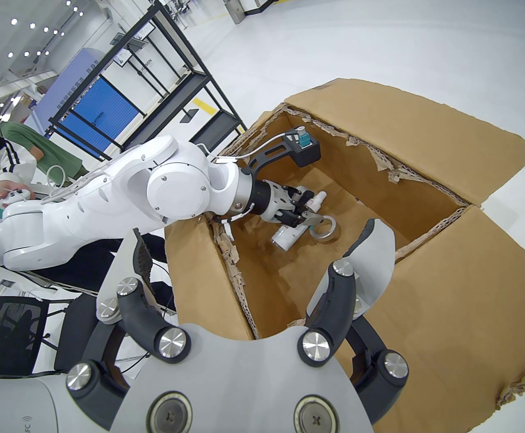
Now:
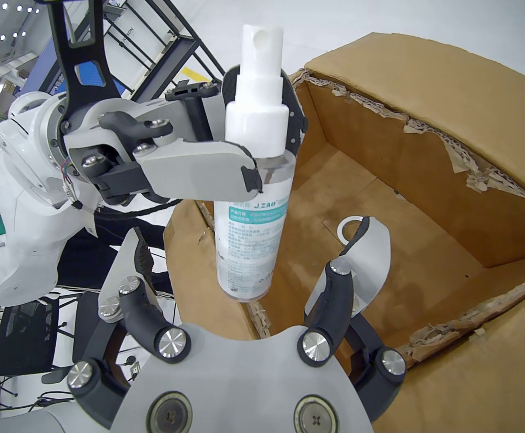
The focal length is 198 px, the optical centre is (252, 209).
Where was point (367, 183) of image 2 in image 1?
[336, 192]
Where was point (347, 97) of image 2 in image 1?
[311, 123]
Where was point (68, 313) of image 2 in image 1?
[54, 324]
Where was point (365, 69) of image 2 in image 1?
[323, 103]
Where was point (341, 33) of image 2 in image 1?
[335, 76]
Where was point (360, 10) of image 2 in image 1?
[353, 57]
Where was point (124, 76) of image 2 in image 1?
[139, 102]
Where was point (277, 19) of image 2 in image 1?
[280, 62]
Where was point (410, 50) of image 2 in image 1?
[356, 90]
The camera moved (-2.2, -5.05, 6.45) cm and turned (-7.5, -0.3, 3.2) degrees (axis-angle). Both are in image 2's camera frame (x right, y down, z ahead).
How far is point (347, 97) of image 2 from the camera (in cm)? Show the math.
Same point in image 1: (311, 123)
Lens distortion: too large to triangulate
Depth by eye ~ 21.7 cm
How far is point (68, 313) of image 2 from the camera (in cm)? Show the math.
Same point in image 1: (54, 324)
Lens distortion: too large to triangulate
Depth by eye ~ 185.8 cm
